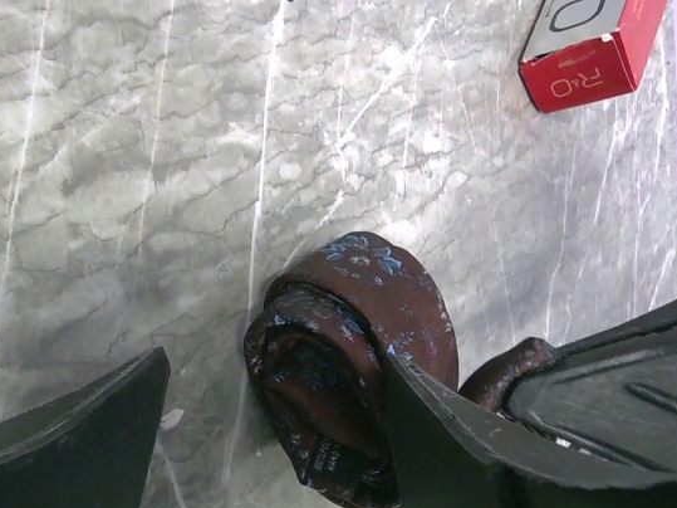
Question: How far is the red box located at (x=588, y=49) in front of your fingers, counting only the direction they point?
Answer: Roughly 7.0 inches.

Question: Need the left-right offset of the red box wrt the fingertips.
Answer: Right 6.1 inches.

